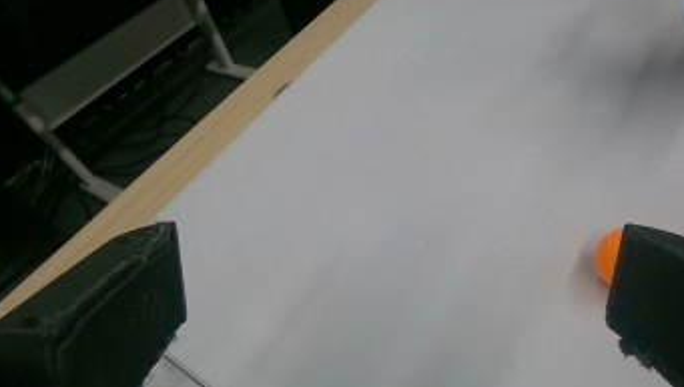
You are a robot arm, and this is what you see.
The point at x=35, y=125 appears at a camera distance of 147 cm.
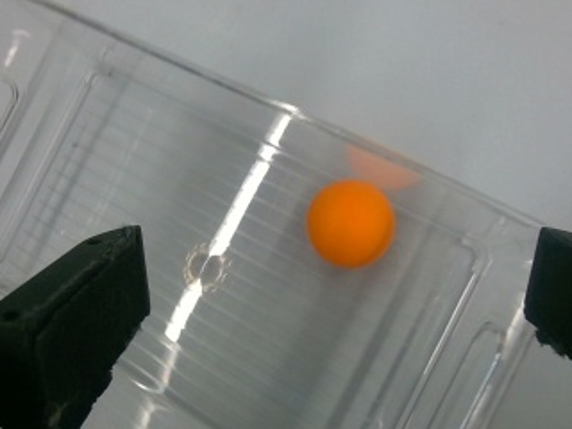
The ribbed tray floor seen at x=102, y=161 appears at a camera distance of 25 cm.
